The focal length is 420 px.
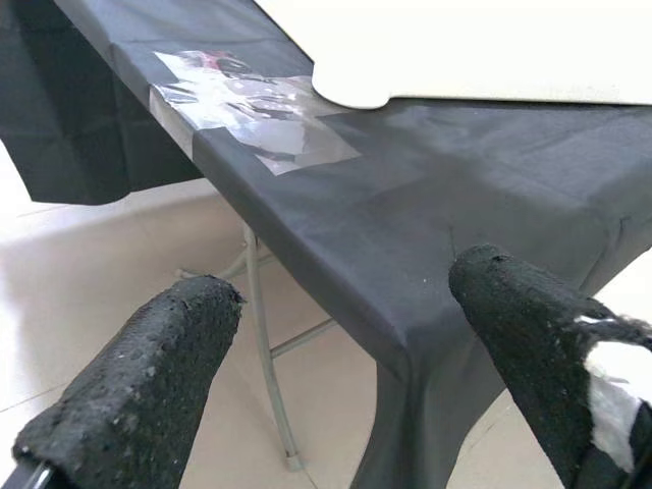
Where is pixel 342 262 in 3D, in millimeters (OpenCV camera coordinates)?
(7, 6, 180)

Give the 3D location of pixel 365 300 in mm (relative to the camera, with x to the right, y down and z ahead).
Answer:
(15, 21, 166)

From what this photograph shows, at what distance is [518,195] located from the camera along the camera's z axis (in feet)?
0.789

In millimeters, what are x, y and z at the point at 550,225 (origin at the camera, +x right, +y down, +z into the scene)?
(123, -13, 223)

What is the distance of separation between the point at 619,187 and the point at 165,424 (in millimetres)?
302

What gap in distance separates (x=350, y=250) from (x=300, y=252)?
0.91 inches

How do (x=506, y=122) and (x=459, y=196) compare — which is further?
(x=506, y=122)

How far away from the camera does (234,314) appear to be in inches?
4.01

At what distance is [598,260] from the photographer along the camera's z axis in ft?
0.787

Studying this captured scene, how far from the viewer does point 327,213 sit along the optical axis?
20.4 cm

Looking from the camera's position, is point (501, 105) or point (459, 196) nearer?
point (459, 196)

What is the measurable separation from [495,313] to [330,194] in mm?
144

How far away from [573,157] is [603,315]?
268 millimetres

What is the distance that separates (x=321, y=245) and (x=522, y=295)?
11.7 centimetres

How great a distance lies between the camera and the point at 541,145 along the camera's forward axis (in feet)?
0.957

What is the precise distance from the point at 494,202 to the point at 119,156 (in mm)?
834

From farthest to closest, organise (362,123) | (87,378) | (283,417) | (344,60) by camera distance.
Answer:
(283,417) > (344,60) > (362,123) > (87,378)

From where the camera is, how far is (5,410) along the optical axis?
0.683 meters

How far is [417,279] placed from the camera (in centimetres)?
17.8

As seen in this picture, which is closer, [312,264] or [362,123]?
[312,264]

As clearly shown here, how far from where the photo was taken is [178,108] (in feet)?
0.818

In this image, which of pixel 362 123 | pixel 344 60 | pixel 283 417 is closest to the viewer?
pixel 362 123

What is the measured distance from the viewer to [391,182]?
233 millimetres
